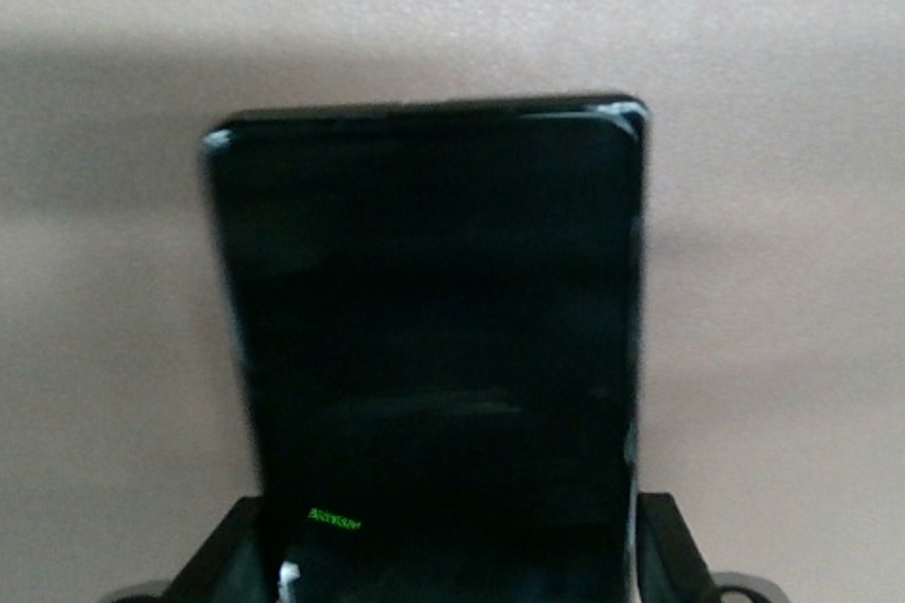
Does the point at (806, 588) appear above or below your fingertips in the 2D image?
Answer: Below
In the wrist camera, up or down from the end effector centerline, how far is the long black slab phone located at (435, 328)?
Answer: Up: 5.1 centimeters
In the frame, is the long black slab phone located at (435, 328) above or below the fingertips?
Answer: Above
